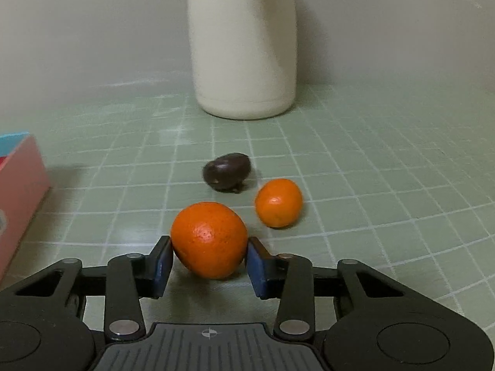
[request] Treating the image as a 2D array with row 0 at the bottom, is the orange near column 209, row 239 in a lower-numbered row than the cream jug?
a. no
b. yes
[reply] b
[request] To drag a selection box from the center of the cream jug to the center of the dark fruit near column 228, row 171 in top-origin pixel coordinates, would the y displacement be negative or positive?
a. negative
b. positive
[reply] b
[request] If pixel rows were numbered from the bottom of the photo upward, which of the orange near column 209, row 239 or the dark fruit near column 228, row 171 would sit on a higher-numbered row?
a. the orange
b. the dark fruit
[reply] b
